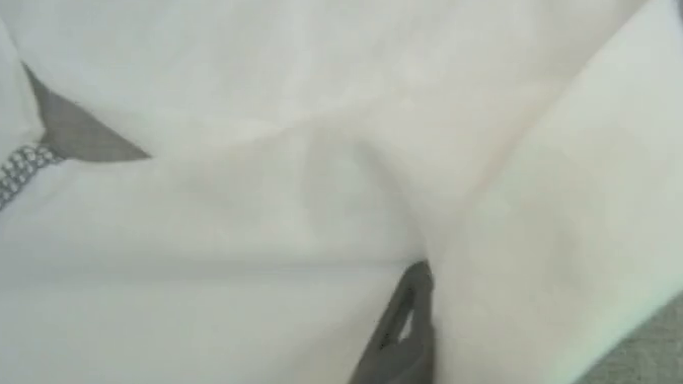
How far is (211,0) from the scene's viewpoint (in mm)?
148

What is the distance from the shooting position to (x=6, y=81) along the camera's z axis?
168 mm

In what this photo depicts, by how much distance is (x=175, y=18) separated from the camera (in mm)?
151

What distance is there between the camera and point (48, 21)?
16.2cm
